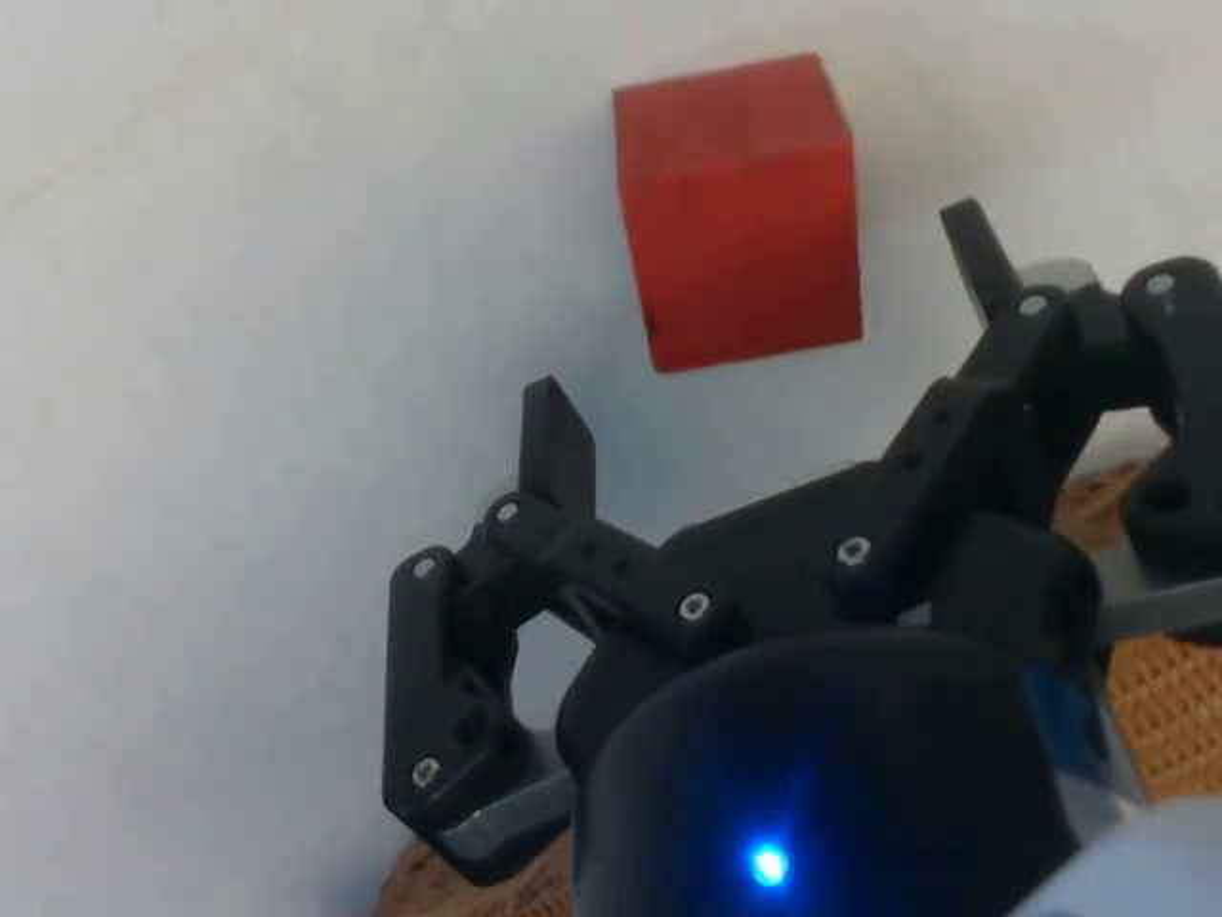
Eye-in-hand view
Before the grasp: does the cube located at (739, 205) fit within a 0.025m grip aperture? nope
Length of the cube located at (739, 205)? Somewhere around 6.7cm.
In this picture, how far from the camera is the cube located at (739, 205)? About 23.9cm from the camera.
